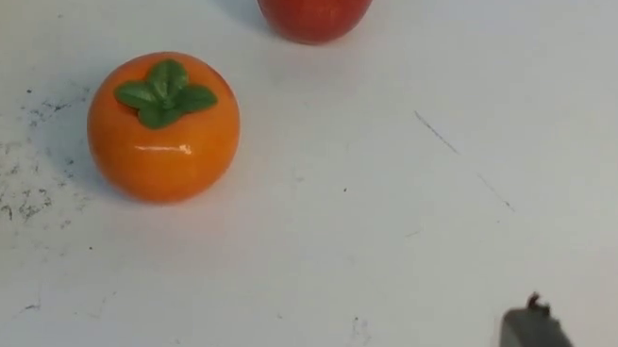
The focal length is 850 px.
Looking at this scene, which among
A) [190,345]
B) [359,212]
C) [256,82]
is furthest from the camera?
[256,82]

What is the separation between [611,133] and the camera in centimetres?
56.2

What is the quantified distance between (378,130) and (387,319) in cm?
14.0

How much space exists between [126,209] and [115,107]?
61 millimetres

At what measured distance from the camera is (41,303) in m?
0.429

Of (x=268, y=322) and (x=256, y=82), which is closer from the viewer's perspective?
(x=268, y=322)

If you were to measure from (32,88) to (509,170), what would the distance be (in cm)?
30.2

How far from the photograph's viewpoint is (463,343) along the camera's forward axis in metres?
0.441

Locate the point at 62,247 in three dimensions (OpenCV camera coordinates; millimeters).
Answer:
(-133, 40, 454)

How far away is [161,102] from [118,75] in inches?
1.36

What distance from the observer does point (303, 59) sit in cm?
58.2

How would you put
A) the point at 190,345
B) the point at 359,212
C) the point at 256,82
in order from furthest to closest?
the point at 256,82 > the point at 359,212 > the point at 190,345

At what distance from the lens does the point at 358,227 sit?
0.486 metres

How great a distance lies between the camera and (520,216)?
504 mm

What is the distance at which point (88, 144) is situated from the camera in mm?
508

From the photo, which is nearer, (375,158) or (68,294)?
(68,294)

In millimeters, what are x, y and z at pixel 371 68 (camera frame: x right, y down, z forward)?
(42, -71, 583)

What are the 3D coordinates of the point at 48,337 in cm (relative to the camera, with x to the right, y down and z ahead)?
(-12.8, 8.1, 41.6)

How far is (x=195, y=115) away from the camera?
0.452 meters

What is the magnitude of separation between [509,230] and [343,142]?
110 mm

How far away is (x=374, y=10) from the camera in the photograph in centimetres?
62.7

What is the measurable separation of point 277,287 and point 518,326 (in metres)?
0.342

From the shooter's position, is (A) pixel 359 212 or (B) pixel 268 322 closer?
(B) pixel 268 322
